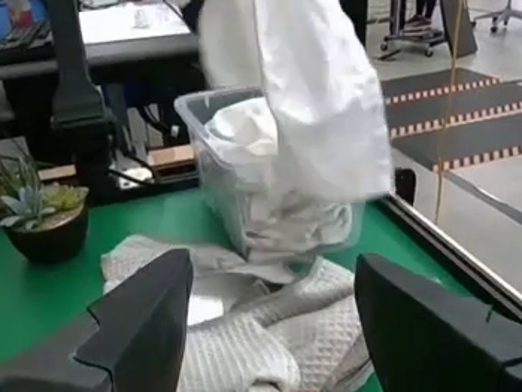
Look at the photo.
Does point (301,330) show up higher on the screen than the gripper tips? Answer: no
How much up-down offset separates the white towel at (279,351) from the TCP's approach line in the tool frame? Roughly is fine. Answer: down: 7 inches
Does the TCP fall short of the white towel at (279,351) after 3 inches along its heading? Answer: yes
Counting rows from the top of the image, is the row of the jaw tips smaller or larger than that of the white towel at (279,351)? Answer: smaller
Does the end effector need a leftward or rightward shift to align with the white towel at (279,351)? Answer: right
